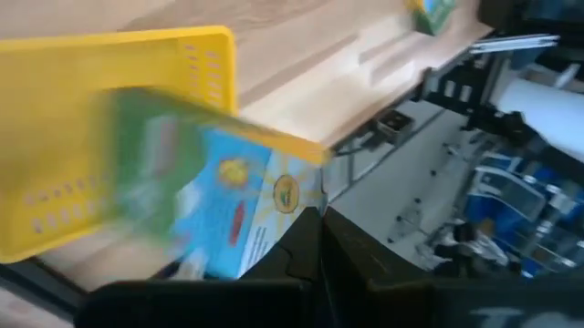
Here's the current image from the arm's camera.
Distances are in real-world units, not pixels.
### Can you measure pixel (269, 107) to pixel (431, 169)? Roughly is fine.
Approximately 144 inches.

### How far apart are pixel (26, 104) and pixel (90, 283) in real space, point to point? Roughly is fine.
roughly 7 inches

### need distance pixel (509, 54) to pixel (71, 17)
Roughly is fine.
They're about 34 inches apart.

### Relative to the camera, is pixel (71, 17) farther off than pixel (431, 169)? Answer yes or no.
No

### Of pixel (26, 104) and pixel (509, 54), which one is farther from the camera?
That would be pixel (509, 54).

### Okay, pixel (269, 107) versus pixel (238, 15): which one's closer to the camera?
pixel (238, 15)

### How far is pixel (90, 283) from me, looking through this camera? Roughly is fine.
The depth is 10 inches.

